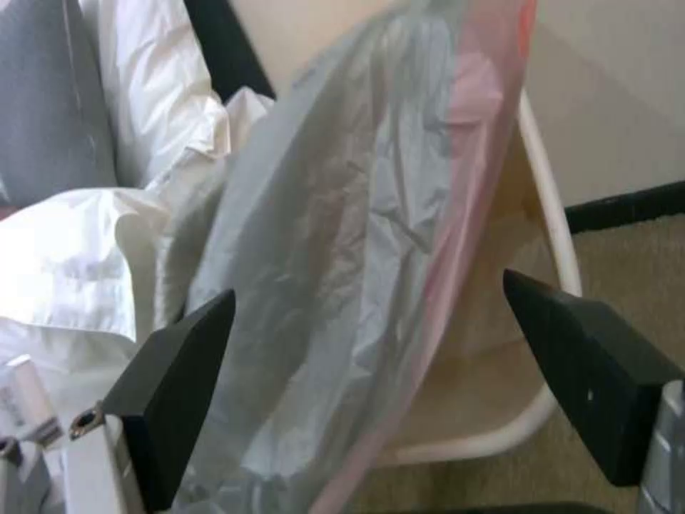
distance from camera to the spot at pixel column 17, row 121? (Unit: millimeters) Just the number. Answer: 619
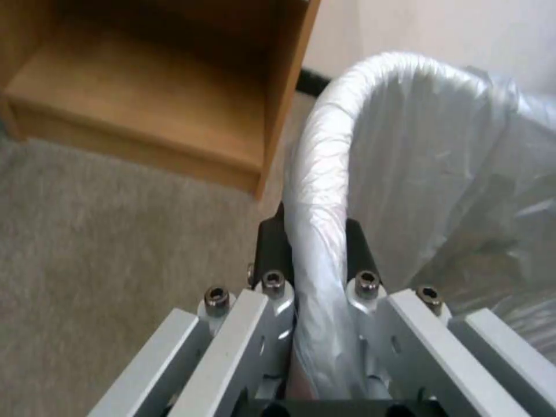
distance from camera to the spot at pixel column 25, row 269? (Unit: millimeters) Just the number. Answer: 361
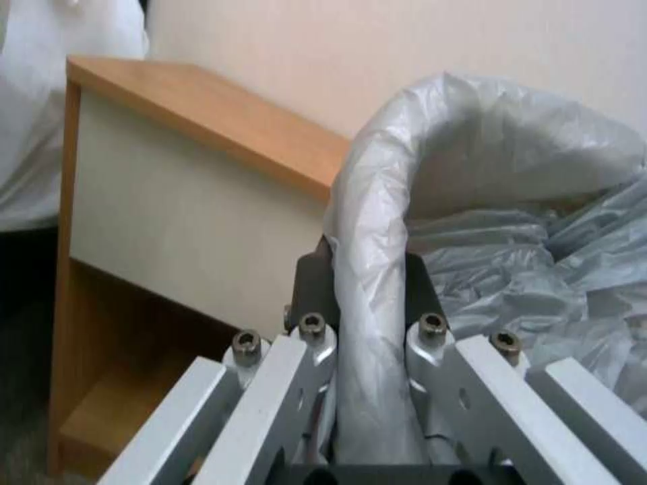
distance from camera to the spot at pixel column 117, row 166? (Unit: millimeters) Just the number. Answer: 332
